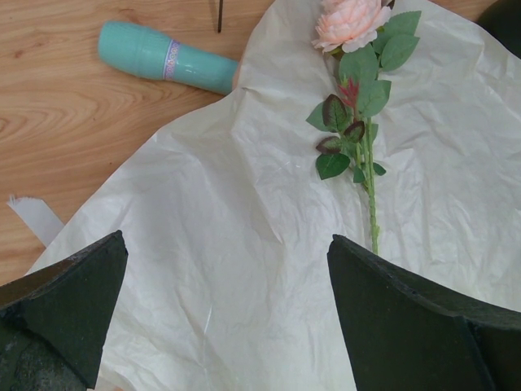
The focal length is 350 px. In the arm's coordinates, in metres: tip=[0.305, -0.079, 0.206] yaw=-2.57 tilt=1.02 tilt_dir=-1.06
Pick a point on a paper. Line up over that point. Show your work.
Paper: at (225, 209)
Going straight down, the gripper lands at: (209, 241)
Gap right in the image ≈ 0.012 m
Gap up in the image ≈ 0.027 m
Image right, in the arm's axes = (cos(yaw), sin(yaw)) = (cos(-2.57), sin(-2.57)) = (-0.841, -0.541)
Image up, in the arm's axes = (-sin(yaw), cos(yaw)) = (0.541, -0.841)
Move = gap right × image right + gap up × image up = 0.012 × (-0.841, -0.541) + 0.027 × (0.541, -0.841) = (0.005, -0.029) m
New position = tip + move = (0.305, -0.079) + (0.005, -0.029) = (0.310, -0.108) m
Distance to move = √(0.005² + (-0.029)²) = 0.029 m
Lined up before the move (within 0.02 m)? 0.029 ≥ 0.02, so no
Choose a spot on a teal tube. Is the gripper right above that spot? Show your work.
Teal tube: at (138, 49)
Going straight down, the gripper lands at: (209, 241)
Gap right in the image ≈ -0.067 m
Gap up in the image ≈ 0.166 m
Image right, in the arm's axes = (cos(yaw), sin(yaw)) = (cos(-2.57), sin(-2.57)) = (-0.841, -0.541)
Image up, in the arm's axes = (-sin(yaw), cos(yaw)) = (0.541, -0.841)
Move = gap right × image right + gap up × image up = -0.067 × (-0.841, -0.541) + 0.166 × (0.541, -0.841) = (0.146, -0.103) m
New position = tip + move = (0.305, -0.079) + (0.146, -0.103) = (0.451, -0.182) m
Distance to move = √(0.146² + (-0.103)²) = 0.179 m
Lined up (within 0.02 m)? 0.179 ≥ 0.02, so no
